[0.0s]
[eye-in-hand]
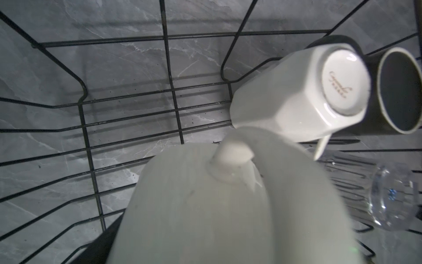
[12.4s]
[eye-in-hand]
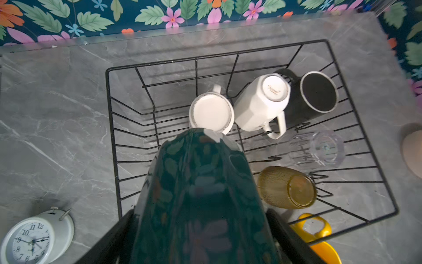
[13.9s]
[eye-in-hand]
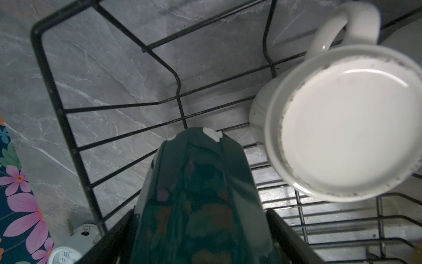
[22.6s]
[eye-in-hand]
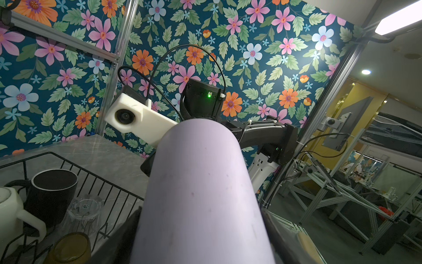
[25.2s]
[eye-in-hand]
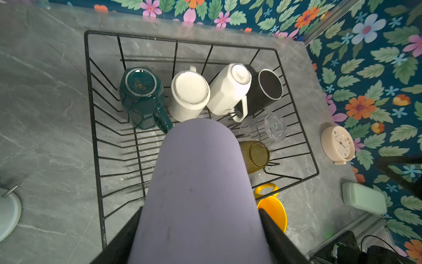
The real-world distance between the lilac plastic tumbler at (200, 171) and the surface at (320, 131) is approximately 0.68 m.
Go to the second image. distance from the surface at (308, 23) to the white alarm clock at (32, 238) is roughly 0.83 m
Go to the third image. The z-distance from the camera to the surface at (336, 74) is 0.07 m.
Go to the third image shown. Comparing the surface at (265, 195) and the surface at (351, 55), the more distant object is the surface at (265, 195).
